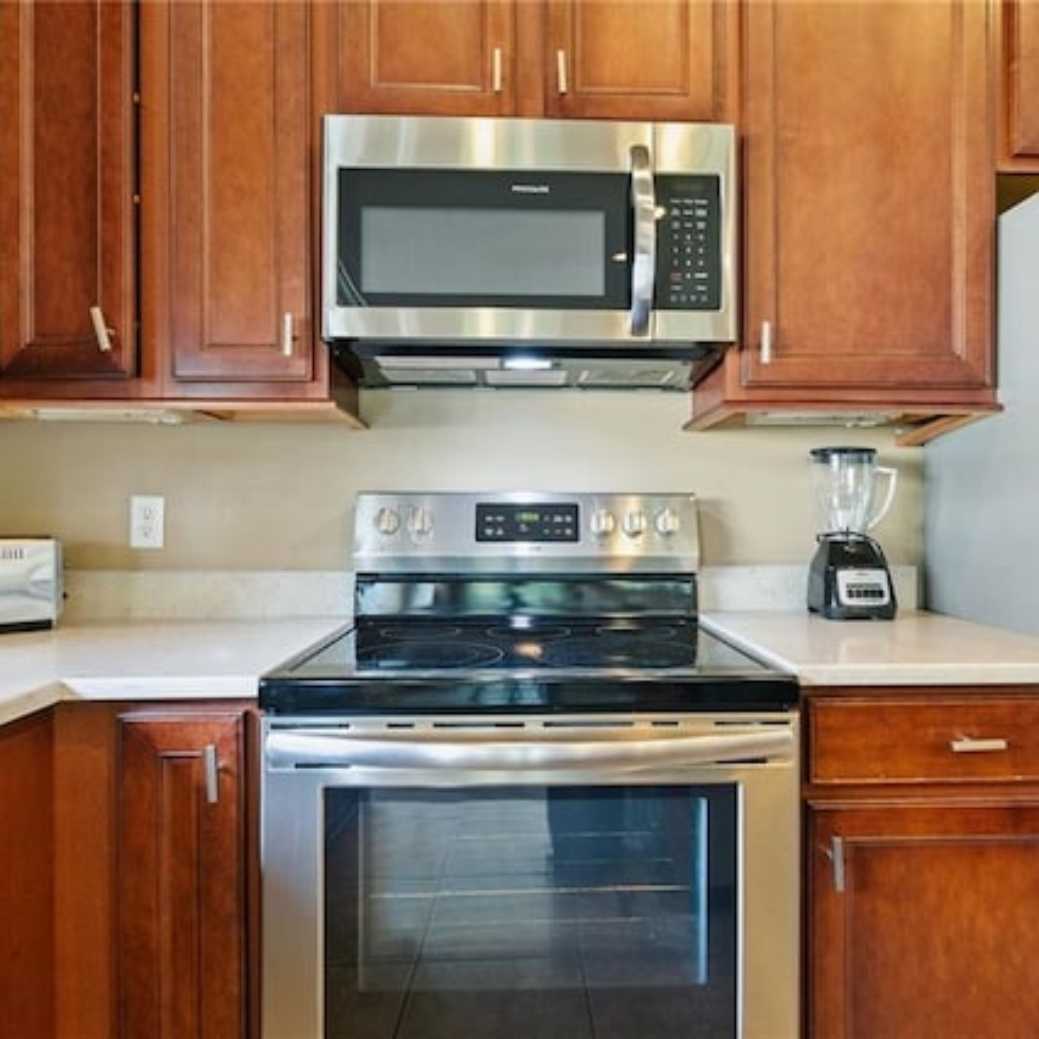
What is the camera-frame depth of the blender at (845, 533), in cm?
174.1
